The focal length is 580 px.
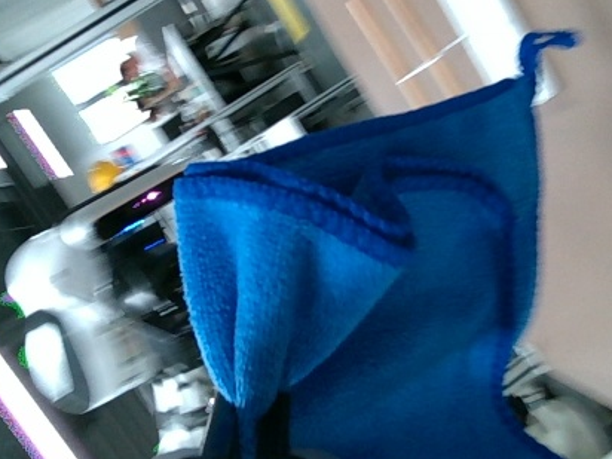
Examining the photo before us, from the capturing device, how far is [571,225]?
729 millimetres

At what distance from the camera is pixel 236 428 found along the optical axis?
139mm

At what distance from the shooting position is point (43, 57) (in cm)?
106.2

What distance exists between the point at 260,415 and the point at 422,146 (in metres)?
0.083

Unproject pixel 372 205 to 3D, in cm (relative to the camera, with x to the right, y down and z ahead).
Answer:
(1.6, -0.6, 13.9)

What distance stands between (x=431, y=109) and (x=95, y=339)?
268 millimetres

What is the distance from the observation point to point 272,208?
0.420 ft

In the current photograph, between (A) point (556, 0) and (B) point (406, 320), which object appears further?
(A) point (556, 0)

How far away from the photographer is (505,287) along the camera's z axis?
17.1cm

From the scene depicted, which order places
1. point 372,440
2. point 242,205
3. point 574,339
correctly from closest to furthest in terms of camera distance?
point 242,205 → point 372,440 → point 574,339

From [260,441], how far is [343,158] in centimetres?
7.3

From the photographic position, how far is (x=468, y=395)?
16.8 centimetres

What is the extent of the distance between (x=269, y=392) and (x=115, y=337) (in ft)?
0.796

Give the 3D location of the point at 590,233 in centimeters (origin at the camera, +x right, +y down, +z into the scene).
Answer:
(34.7, 0.5, 70.8)

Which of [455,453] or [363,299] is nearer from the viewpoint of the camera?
[363,299]

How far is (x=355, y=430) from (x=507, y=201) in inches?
3.00

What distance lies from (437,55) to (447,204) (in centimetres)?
64.0

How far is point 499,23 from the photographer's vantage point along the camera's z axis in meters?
0.613

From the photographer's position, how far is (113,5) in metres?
1.073

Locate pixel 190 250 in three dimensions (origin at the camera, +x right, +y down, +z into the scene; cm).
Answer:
(-2.8, 0.5, 13.9)

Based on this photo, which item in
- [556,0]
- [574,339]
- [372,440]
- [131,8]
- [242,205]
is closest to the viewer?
[242,205]

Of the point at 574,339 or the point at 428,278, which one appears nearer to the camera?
the point at 428,278

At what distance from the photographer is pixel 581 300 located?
2.645 ft
